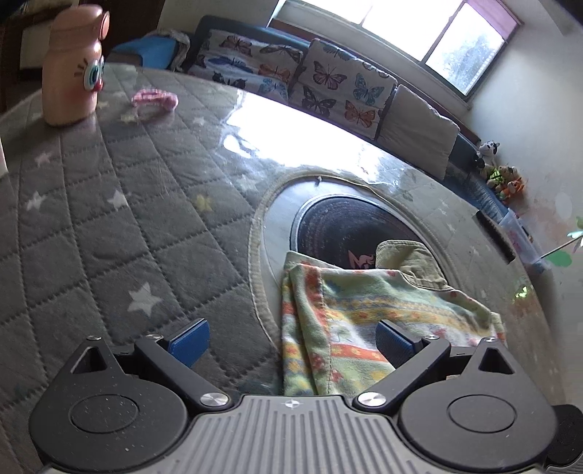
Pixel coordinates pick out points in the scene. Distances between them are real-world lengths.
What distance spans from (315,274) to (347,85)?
1642mm

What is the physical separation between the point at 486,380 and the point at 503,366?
0.021 m

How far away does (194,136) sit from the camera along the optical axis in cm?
29.5

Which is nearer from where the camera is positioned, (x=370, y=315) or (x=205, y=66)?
(x=370, y=315)

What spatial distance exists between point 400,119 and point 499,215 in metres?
0.968

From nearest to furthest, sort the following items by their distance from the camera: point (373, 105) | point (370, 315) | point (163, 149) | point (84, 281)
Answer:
1. point (84, 281)
2. point (370, 315)
3. point (163, 149)
4. point (373, 105)

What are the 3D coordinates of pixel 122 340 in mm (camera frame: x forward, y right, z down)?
(139, -108, 52)

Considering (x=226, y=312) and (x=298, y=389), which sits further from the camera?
(x=226, y=312)

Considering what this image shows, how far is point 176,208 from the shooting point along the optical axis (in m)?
0.219

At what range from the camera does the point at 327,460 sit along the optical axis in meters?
0.040

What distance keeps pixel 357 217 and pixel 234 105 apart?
0.274 metres

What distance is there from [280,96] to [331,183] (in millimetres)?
1294

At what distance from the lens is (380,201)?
0.382 m

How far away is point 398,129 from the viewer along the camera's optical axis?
1605 mm

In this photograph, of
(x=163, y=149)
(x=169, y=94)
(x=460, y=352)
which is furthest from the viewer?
(x=169, y=94)

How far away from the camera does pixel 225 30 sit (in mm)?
1214

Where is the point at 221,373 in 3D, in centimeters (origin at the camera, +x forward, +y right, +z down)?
(15.6, -4.6, 7.4)

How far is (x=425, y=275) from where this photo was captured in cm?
28.5

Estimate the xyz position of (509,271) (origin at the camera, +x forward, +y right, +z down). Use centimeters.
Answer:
(49.6, 51.6, 3.7)

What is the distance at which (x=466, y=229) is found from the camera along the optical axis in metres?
0.493

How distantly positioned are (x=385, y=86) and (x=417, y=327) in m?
1.749

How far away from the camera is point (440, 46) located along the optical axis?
180.5 centimetres

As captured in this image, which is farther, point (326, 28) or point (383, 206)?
point (326, 28)
